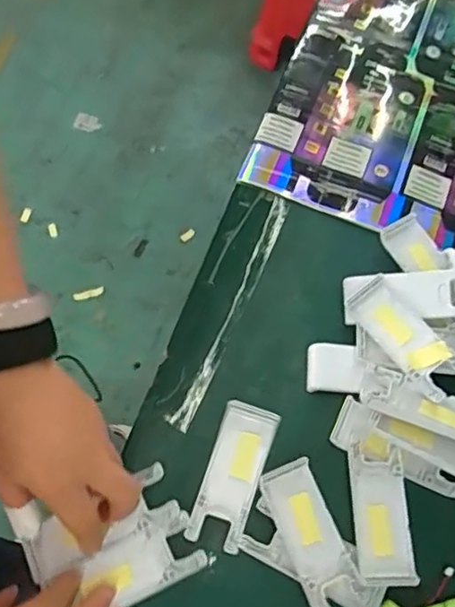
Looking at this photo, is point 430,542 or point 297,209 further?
point 297,209

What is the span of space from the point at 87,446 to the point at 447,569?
265 millimetres

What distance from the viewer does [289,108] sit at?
0.60 m

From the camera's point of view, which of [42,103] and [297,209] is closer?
[297,209]

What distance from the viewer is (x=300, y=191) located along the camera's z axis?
565 mm

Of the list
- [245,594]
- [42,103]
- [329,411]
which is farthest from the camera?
[42,103]

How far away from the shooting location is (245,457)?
455 mm

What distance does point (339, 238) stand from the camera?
0.55 meters

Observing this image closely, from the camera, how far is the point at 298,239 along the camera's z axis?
542mm

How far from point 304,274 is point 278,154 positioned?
126 mm

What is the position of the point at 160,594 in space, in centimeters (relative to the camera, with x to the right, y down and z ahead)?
(-4.6, 20.2, 41.4)

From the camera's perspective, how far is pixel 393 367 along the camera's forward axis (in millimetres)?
471

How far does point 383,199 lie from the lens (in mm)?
564

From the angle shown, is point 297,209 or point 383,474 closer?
point 383,474

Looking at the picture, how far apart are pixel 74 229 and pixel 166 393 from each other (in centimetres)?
97.5

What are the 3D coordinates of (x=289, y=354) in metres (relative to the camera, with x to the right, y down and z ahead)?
(0.051, 0.042, 0.493)

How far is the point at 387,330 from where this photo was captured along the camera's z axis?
1.586 feet

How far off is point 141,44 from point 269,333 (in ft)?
5.07

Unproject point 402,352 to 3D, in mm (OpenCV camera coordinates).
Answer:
(138, 39, 473)

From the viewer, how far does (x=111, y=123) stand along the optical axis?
1.55 metres

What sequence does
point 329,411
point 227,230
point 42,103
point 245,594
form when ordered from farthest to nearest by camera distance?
1. point 42,103
2. point 227,230
3. point 329,411
4. point 245,594

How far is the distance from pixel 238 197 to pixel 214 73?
1241 millimetres

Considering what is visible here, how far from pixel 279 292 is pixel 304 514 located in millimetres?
183
